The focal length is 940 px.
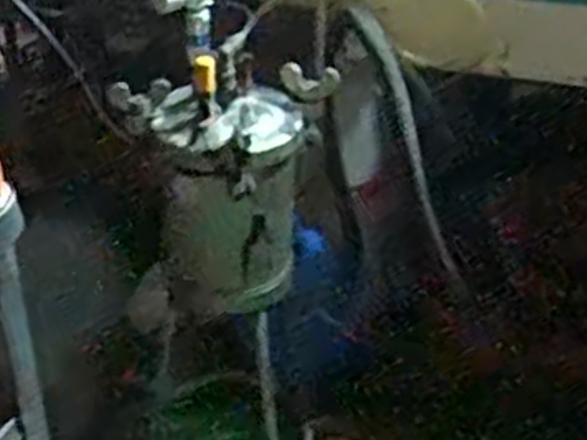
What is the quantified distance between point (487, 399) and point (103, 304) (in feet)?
1.814

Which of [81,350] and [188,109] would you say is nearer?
[188,109]

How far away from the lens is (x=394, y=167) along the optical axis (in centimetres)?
154.3

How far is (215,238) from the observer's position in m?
1.225

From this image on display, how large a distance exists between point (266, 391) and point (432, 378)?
24.0 centimetres

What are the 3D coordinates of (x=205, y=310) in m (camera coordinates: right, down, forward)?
(-0.125, 0.127, 1.299)

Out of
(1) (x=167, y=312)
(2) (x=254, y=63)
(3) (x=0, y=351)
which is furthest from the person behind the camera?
(1) (x=167, y=312)

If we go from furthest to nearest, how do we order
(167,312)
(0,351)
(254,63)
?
(167,312) → (254,63) → (0,351)

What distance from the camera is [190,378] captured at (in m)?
1.357

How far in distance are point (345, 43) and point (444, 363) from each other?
472 millimetres

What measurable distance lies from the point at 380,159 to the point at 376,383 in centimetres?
36.1

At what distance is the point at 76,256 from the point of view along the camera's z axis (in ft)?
4.353

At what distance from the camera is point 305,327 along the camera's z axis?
4.456 feet

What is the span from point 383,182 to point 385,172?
0.022m

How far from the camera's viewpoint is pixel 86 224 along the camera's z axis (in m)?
1.315

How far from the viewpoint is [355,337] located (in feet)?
4.728

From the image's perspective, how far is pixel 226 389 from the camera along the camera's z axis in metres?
1.335

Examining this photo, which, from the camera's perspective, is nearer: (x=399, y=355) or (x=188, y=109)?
(x=188, y=109)

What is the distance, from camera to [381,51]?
1.174 m

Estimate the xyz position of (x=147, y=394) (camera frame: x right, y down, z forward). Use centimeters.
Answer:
(-22.0, 26.2, 138.5)

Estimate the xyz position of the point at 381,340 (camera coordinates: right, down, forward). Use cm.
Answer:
(12.6, 17.9, 141.0)

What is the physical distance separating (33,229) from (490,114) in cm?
66.0

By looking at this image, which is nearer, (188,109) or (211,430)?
(188,109)
